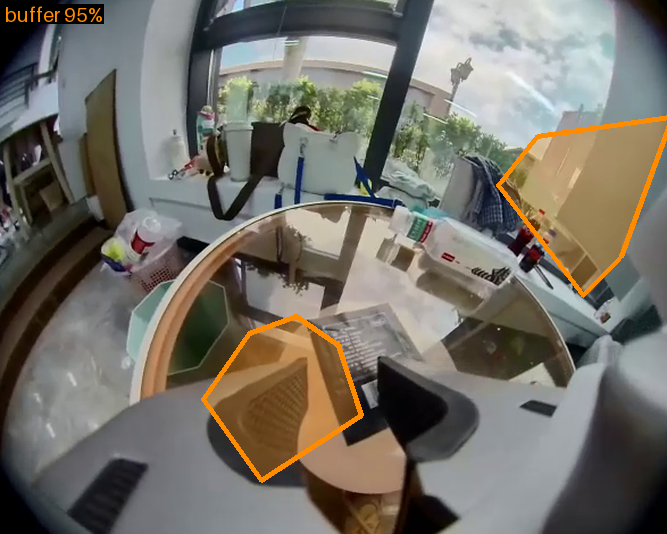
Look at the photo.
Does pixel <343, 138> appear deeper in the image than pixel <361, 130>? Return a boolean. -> false
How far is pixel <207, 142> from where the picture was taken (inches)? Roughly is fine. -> 17 in
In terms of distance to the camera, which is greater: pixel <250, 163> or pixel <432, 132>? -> pixel <432, 132>
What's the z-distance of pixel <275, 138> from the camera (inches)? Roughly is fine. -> 20 in
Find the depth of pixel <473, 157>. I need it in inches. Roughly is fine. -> 17 in
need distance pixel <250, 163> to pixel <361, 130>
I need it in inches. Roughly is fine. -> 22 in
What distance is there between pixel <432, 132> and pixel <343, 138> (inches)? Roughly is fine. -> 21 in
